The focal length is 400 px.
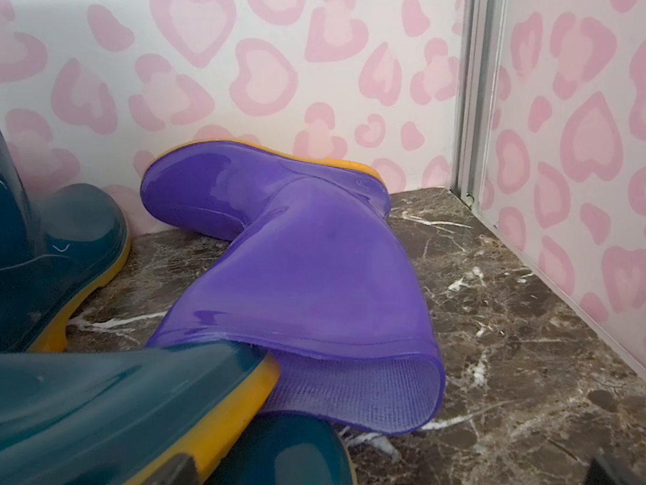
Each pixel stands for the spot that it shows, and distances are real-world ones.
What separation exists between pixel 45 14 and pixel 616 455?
0.540m

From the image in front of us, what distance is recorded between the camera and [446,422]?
23.4cm

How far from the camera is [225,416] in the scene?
0.498 feet

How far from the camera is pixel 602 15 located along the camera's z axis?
0.301 meters

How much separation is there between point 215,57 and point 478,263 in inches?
12.84

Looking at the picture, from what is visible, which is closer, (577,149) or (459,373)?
(459,373)

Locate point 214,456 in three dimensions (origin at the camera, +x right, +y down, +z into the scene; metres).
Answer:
(-0.035, 0.068, 0.141)

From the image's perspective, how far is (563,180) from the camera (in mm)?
371

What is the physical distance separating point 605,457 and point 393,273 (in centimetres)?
16.7

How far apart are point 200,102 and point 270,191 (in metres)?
0.149

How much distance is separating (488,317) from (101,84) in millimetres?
413

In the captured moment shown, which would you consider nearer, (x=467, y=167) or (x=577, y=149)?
(x=577, y=149)

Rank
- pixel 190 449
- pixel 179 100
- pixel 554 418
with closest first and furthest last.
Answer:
pixel 190 449, pixel 554 418, pixel 179 100

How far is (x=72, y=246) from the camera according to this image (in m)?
0.372

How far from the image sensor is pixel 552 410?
230 millimetres

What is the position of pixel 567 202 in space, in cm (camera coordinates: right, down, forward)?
(24.8, -3.7, 36.8)

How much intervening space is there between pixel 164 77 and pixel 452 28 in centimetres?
31.6

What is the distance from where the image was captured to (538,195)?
1.343 feet

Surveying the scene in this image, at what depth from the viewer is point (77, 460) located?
120mm

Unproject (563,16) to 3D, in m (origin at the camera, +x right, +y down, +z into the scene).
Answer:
(0.224, -0.195, 0.341)

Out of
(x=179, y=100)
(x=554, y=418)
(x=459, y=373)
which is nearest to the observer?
(x=554, y=418)

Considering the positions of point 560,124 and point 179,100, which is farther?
point 179,100

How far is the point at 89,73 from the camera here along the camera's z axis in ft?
1.384
